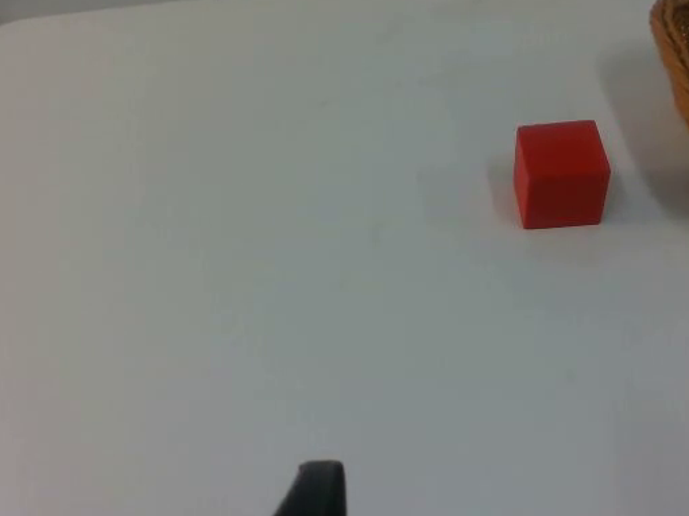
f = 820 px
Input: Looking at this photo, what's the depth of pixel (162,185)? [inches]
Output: About 23.7 in
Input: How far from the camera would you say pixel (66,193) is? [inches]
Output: About 23.8 in
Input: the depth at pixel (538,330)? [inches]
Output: About 19.0 in
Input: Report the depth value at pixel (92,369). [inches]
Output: About 19.4 in
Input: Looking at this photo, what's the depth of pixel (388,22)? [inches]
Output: About 28.3 in
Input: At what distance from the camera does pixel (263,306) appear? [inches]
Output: About 20.3 in
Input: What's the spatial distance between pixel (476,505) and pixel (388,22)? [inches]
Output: About 17.7 in
